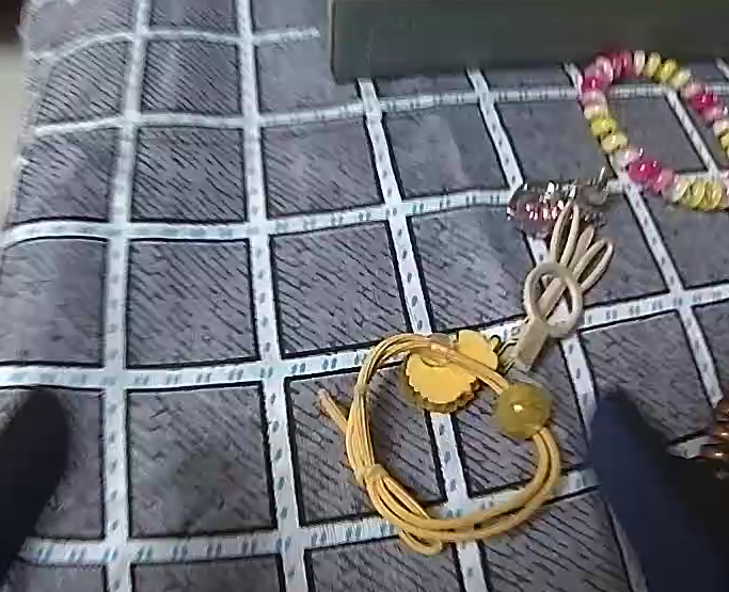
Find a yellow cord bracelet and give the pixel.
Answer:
(449, 450)

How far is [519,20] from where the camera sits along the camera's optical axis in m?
0.199

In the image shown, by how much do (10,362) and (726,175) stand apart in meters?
0.225

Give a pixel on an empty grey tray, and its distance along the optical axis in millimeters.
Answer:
[599, 29], 209 millimeters

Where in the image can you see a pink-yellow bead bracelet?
(668,130)

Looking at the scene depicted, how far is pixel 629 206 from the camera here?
7.63 inches

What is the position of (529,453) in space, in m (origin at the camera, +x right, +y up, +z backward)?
(0.040, -0.039, -0.155)

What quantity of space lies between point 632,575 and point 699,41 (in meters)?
0.200

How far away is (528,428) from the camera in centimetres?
15.0

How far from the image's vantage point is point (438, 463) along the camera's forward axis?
154 mm

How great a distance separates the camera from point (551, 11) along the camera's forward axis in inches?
7.77

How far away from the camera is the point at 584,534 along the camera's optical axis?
144mm

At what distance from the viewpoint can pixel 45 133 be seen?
7.29 inches

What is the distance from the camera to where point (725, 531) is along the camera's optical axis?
76 millimetres

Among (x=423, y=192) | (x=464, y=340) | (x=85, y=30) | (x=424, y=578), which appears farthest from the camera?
(x=85, y=30)

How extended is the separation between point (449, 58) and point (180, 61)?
92 millimetres

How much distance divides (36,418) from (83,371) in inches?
1.99

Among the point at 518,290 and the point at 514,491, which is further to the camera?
the point at 518,290

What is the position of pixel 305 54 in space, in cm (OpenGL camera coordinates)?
(-2.0, 8.4, -21.8)

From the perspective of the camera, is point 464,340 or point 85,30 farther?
point 85,30
